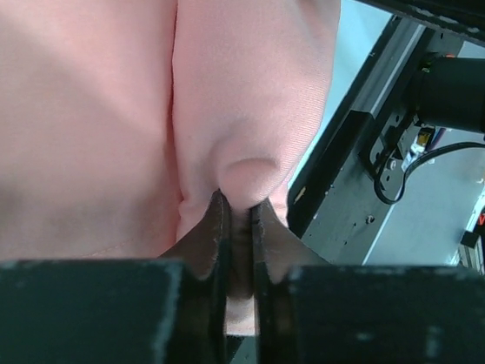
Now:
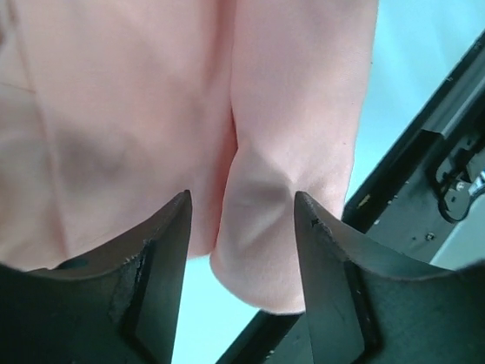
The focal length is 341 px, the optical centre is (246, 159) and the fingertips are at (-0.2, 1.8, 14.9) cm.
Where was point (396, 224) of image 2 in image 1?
[336, 213]
